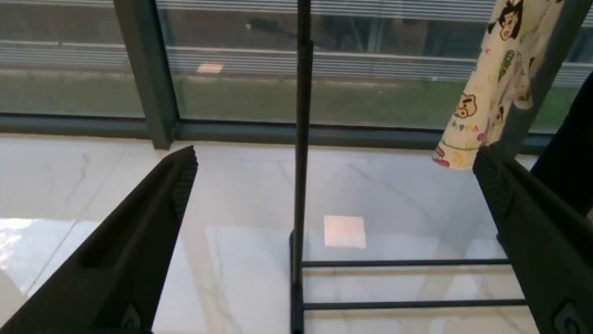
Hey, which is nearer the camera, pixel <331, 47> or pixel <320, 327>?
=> That's pixel <320, 327>.
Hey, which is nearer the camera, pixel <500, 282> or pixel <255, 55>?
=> That's pixel <500, 282>.
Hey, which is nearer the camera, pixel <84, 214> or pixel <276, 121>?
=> That's pixel <84, 214>.
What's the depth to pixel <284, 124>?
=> Estimated at 1.55 meters.
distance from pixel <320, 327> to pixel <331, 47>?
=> ~0.96 meters
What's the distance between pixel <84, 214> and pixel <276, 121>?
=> Approximately 0.79 meters.
